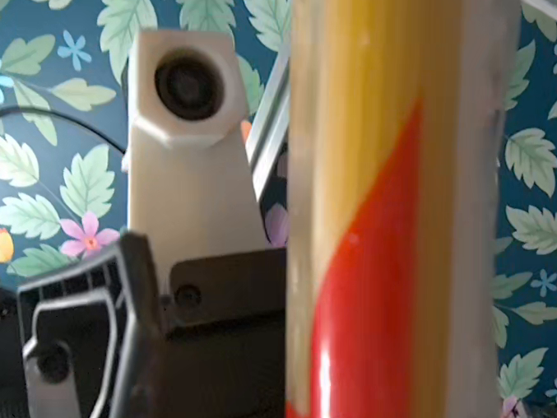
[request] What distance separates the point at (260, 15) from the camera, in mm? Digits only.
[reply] 513
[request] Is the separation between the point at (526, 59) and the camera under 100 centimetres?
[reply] yes
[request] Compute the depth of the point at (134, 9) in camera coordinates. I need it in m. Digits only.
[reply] 0.529
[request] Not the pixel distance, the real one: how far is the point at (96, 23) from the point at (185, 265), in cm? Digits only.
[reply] 41.5
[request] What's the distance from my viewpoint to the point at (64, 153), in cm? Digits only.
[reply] 58.1
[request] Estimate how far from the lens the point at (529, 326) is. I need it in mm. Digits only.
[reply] 576
